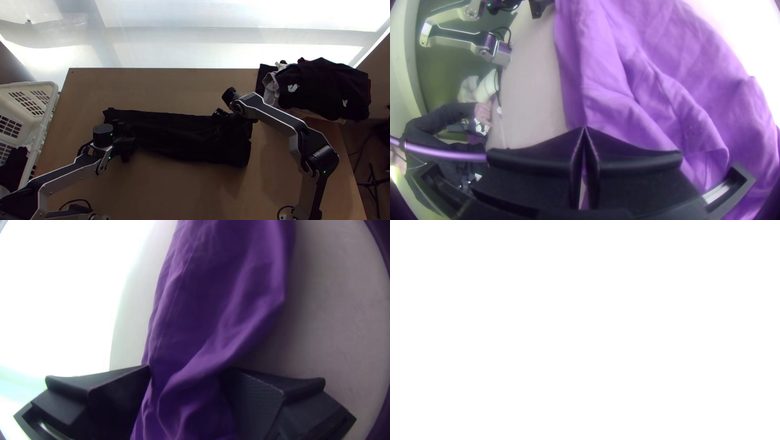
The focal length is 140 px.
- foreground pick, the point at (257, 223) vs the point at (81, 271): the point at (257, 223)
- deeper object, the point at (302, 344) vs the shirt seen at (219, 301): the shirt seen at (219, 301)
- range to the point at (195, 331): 91 millimeters
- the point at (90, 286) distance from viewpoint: 410 millimeters
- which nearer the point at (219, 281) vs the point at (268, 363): the point at (268, 363)
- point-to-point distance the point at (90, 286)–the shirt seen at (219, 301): 514 millimeters
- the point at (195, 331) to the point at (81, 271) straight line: 536 millimeters
